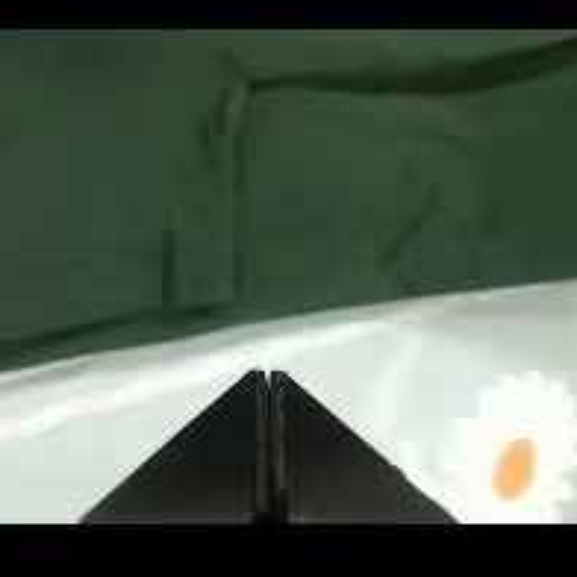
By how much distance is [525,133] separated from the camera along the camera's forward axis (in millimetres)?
392

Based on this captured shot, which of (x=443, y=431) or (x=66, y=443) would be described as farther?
(x=443, y=431)

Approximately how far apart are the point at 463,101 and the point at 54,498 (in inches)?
10.67

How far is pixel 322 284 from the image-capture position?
0.334 metres

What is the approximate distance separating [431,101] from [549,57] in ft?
0.295

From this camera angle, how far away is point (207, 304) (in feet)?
0.998

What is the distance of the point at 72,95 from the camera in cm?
26.4

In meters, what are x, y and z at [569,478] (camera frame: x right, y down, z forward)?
(0.179, 0.121, 0.453)

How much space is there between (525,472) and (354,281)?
181 millimetres

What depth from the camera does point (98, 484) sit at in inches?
11.32

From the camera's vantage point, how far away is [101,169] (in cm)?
27.3

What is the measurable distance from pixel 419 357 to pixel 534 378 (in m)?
0.094

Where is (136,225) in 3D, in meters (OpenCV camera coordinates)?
(-0.061, -0.025, 0.283)

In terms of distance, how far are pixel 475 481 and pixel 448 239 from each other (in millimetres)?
142

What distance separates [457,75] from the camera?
1.185 feet

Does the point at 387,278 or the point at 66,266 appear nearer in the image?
the point at 66,266

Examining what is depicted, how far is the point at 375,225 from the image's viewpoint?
0.346 m

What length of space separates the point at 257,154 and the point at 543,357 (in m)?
0.226

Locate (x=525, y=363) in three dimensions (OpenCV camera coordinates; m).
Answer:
(0.139, 0.044, 0.417)

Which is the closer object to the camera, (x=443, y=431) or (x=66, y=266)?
(x=66, y=266)

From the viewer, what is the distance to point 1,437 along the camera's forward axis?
26.5 centimetres
